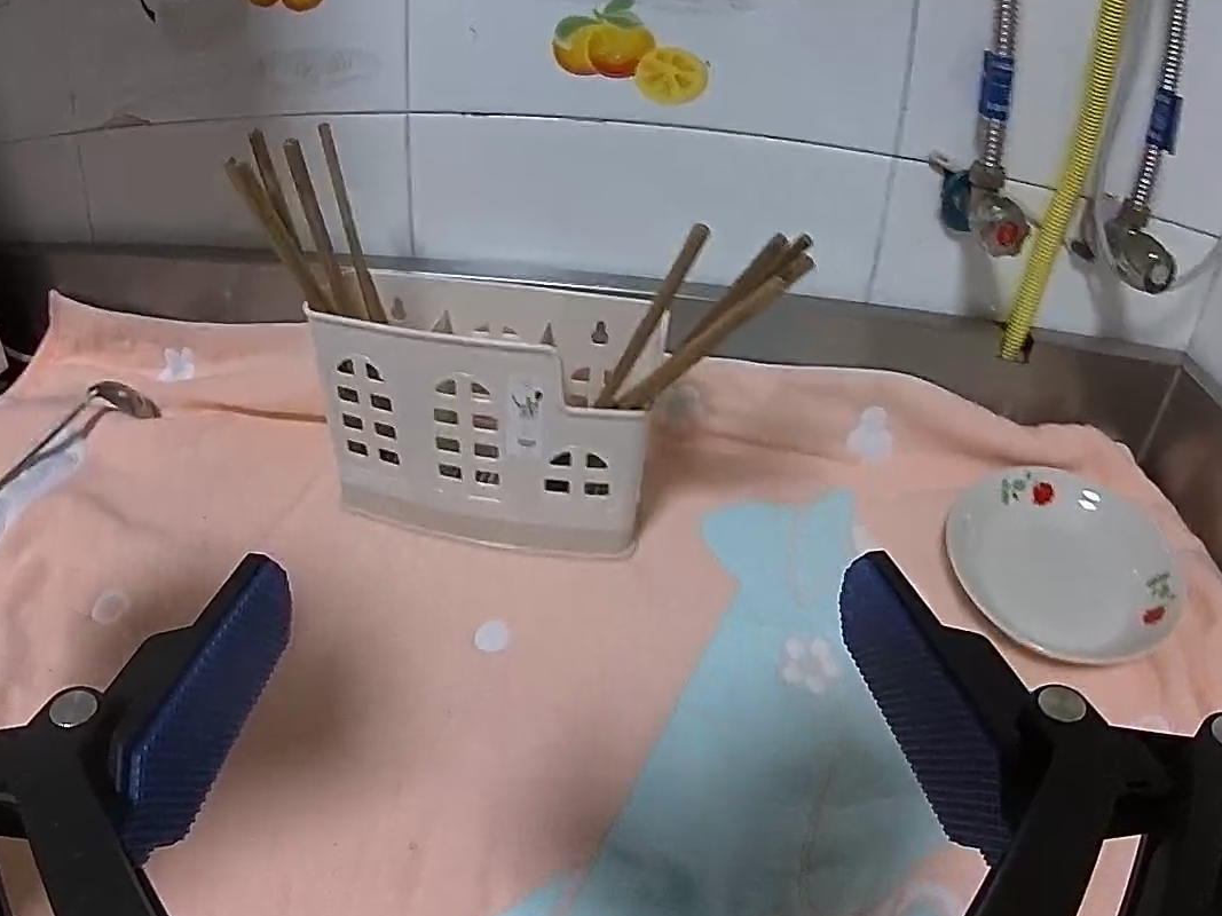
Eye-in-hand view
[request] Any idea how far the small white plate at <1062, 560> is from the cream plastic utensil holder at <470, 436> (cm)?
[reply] about 40.3 cm
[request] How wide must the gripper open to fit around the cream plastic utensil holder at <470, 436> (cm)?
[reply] about 18.5 cm
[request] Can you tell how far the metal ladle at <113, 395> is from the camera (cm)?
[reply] about 47.8 cm
